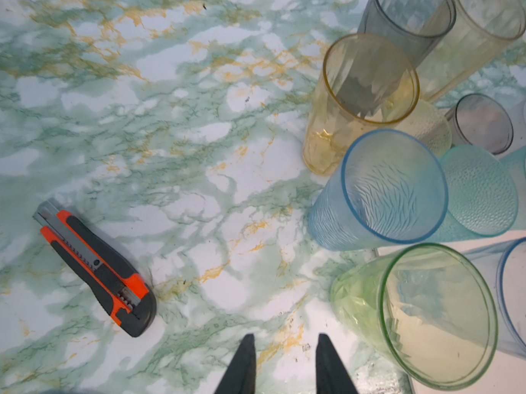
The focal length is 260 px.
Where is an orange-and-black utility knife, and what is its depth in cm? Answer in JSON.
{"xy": [124, 295], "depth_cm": 25.6}
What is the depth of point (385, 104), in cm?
25.7
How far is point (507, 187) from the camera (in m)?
0.23
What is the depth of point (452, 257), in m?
0.18
